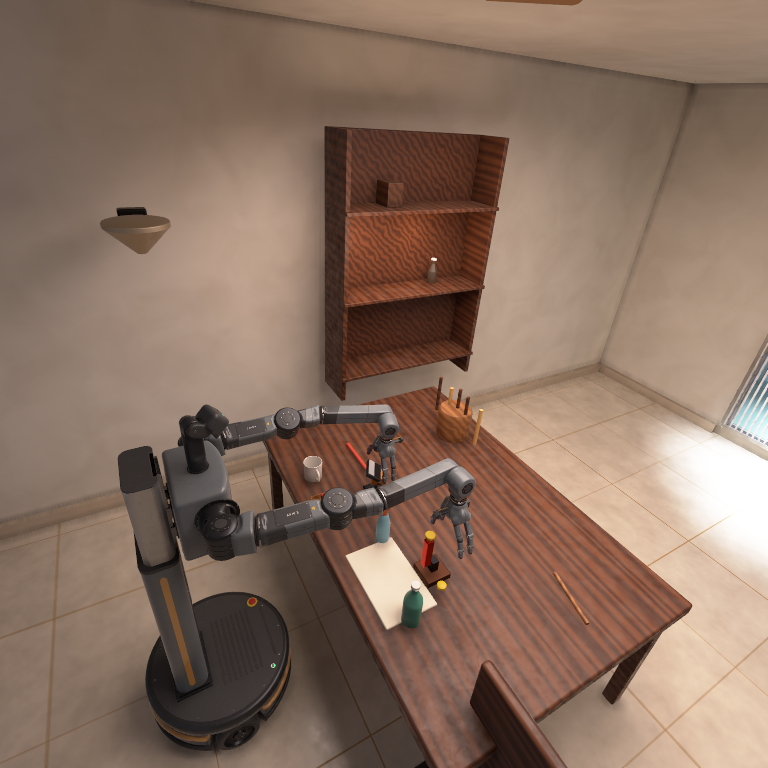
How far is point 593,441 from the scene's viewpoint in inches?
155.97

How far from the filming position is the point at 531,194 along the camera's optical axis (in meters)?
3.504

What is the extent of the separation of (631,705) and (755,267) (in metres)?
3.410

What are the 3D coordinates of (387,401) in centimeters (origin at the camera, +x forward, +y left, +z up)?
(289.8, -2.2, -11.1)

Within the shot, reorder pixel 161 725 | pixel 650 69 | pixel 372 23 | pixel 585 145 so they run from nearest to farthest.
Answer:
pixel 161 725 → pixel 372 23 → pixel 650 69 → pixel 585 145

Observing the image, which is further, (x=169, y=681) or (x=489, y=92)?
(x=489, y=92)

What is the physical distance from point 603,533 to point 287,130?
257.6 cm

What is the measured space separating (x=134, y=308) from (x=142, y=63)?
1162 mm

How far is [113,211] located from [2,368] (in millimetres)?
998

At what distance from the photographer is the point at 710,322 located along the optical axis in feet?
13.273

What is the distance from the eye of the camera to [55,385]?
2.513 m

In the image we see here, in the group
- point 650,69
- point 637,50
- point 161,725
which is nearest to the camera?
point 161,725

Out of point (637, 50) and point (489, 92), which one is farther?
point (489, 92)

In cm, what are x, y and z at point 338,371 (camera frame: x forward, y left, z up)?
(291.4, 29.0, 8.0)

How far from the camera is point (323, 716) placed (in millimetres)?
2040

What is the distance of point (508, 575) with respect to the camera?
6.049ft

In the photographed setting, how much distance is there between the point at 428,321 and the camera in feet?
10.880

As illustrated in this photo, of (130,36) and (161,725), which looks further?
(130,36)

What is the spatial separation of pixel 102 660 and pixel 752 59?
14.846ft

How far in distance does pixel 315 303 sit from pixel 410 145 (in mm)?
1115

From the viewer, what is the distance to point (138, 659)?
2.197 metres

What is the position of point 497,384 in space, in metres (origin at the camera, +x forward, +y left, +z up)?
(4.418, -1.096, -0.005)

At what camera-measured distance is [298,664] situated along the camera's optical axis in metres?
2.224
